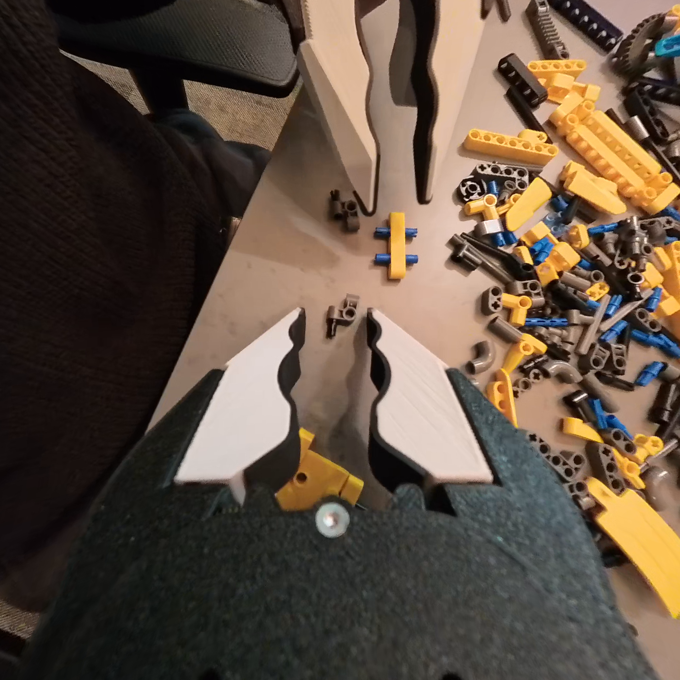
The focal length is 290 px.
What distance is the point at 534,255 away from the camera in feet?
0.547

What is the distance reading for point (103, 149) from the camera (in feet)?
0.577

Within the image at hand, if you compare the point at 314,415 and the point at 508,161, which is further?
the point at 508,161

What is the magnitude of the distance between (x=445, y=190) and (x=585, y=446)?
0.540 feet

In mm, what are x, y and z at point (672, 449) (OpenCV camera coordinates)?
(175, 58, 150)

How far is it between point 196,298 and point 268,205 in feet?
0.319

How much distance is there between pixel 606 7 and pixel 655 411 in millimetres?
283

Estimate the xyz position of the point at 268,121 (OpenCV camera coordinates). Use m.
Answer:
(-0.242, -0.736, 0.961)

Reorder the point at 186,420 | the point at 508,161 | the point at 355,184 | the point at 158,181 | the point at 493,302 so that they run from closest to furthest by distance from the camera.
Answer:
the point at 186,420, the point at 355,184, the point at 493,302, the point at 508,161, the point at 158,181

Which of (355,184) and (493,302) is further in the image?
(493,302)

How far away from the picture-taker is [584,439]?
0.153 meters

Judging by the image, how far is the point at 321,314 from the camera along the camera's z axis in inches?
6.21

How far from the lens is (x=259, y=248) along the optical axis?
16.2 cm

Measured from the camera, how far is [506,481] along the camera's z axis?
6.3 cm

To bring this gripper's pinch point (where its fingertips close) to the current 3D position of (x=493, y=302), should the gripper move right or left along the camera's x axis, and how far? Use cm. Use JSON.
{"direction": "right", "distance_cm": 8.5}

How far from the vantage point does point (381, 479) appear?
0.078 m

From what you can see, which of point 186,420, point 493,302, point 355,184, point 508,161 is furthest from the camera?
point 508,161

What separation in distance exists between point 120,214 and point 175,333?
0.263 ft

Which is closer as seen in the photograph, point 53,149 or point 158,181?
point 53,149

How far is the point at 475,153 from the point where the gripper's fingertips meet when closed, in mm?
137

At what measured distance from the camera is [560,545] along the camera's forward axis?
0.172 feet

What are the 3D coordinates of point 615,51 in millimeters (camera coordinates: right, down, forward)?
(192, -202, 199)

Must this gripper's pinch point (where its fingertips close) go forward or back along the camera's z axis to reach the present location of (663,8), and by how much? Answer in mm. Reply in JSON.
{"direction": "forward", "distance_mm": 56}

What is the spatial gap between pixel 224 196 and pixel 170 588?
1.010 ft

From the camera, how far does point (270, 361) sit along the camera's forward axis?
0.097m

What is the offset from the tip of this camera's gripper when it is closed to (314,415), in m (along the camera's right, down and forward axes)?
(-0.013, 0.054, -0.004)
